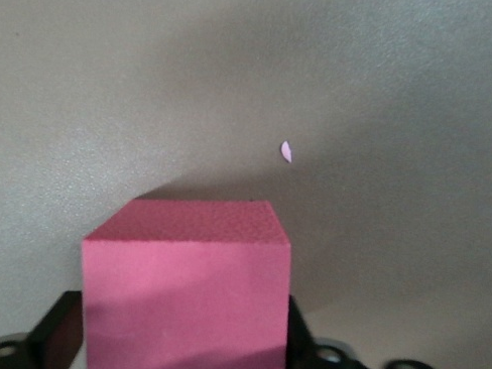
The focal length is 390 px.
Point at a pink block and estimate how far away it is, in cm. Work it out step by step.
Position in the image: (187, 277)
Opposite edges: (84, 304), (287, 304)
Apparent span = 287 - 84 = 203 px
Physical span ~ 5.9 cm
Distance from the camera = focal length * physical span / apparent span = 390 * 5.9 / 203 = 11.3 cm
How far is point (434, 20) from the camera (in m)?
0.16
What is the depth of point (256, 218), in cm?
14.0
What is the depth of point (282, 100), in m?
0.16
